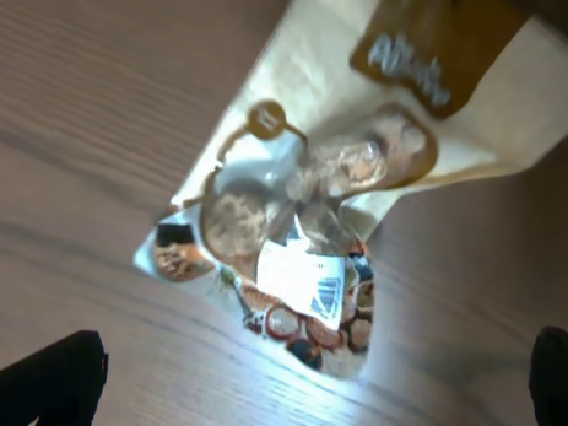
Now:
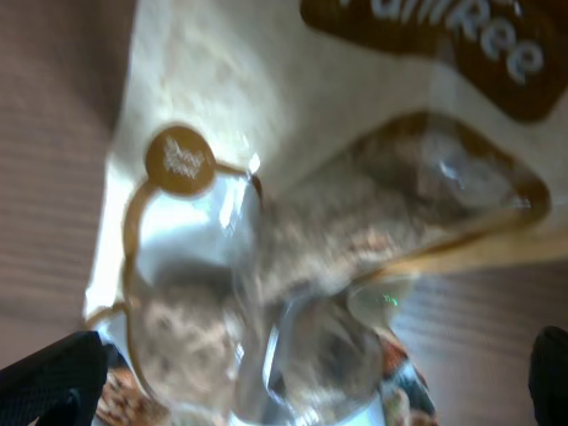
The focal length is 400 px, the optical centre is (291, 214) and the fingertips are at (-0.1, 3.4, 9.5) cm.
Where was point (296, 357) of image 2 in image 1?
[308, 214]
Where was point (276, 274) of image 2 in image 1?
[305, 177]
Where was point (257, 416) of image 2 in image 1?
[281, 241]
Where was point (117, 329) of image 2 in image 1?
[192, 212]
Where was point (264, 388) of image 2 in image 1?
[287, 229]
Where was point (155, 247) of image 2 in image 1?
[232, 168]
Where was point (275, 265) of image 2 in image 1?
[306, 172]
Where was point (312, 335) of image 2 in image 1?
[318, 209]
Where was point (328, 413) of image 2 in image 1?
[318, 246]
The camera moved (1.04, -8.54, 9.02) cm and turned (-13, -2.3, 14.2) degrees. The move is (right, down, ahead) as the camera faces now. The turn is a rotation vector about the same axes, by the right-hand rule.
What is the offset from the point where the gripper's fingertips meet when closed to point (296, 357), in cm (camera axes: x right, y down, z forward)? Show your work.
Match in image 1: (308, 214)
Lens distortion: small
Without the rotation = (308, 214) rotated by (13, 2.3, -14.2) degrees = (313, 116)
Shift in y = 116 - 357 = -241 px
Pixels from centre = 116 - 214 = -98 px
Depth = (focal length · move down - pixels from centre · move ahead) / shift = (400 · (-8.54) - (-98) · 9.02) / (-241) = (-3416 - (-883.96)) / (-241) = -2532.04 / (-241) = 10.5 cm
Right of the camera = (x - centre x) · depth / focal length = (296 - 291) · 10.5 / 400 = 0.1 cm
Down from the camera = (y - centre y) · depth / focal length = (357 - 214) · 10.5 / 400 = 3.8 cm
From the fingertips = (right, down, depth) - fingertips = (0.1, 3.8, 10.5) - (-0.1, 3.4, 9.5) = (0.2, 0.4, 1.0) cm
Between the fingers? maybe
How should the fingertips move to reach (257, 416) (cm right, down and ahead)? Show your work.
Match in image 1: (281, 241)
Lens distortion: small
Without the rotation = (281, 241) rotated by (13, 2.3, -14.2) degrees = (293, 150)
Shift in y = 150 - 416 = -266 px
Pixels from centre = 150 - 214 = -64 px
Depth = (focal length · move down - pixels from centre · move ahead) / shift = (400 · (-8.54) - (-64) · 9.02) / (-266) = (-3416 - (-577.28)) / (-266) = -2838.72 / (-266) = 10.7 cm
Right of the camera = (x - centre x) · depth / focal length = (257 - 291) · 10.7 / 400 = -0.9 cm
Down from the camera = (y - centre y) · depth / focal length = (416 - 214) · 10.7 / 400 = 5.4 cm
From the fingertips = (right, down, depth) - fingertips = (-0.9, 5.4, 10.7) - (-0.1, 3.4, 9.5) = (-0.8, 2.0, 1.2) cm
Between the fingers? no
